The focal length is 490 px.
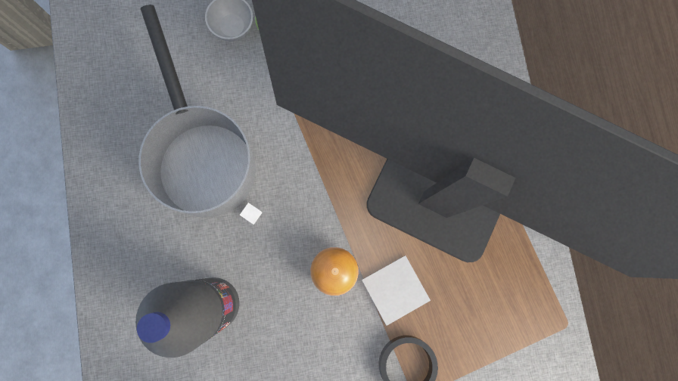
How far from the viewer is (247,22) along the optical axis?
883 mm

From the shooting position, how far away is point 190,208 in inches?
32.80

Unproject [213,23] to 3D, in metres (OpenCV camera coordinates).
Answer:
(-0.226, -0.300, 0.875)

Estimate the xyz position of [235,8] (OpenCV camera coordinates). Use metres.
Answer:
(-0.187, -0.329, 0.884)

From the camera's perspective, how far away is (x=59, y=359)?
5.342ft

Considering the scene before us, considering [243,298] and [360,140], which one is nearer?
[360,140]

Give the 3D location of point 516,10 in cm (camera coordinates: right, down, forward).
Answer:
(48.9, -49.5, 134.5)

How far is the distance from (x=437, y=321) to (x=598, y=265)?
0.546 meters

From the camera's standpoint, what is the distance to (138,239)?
0.825m

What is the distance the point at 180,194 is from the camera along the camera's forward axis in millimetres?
836

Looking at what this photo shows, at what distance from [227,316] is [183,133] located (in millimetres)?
335

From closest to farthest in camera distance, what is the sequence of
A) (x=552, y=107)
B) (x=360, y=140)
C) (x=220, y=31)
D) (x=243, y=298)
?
(x=552, y=107) < (x=360, y=140) < (x=243, y=298) < (x=220, y=31)

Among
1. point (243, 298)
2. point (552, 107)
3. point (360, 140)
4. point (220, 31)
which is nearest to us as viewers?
point (552, 107)

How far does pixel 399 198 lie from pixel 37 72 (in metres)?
1.577

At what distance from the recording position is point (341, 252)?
0.779 m

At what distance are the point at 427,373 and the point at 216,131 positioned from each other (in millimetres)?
548

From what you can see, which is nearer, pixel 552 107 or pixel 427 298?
pixel 552 107

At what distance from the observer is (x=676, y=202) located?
45.3cm

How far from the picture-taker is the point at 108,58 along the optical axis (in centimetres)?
87.0

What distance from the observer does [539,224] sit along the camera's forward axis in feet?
2.361

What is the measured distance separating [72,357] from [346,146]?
134.5cm

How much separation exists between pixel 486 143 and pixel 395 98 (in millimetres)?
110
